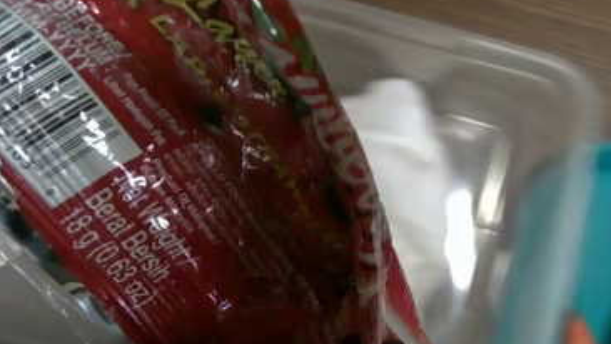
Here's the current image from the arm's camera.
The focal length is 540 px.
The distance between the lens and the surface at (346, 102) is 9.9 inches.
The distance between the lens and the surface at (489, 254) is 10.7 inches.
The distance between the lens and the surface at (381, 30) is 11.5 inches.
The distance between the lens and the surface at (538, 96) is 10.8 inches.
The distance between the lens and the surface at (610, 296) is 10.5 inches.
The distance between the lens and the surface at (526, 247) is 10.6 inches.
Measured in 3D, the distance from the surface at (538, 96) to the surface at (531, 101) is 0.2 inches.
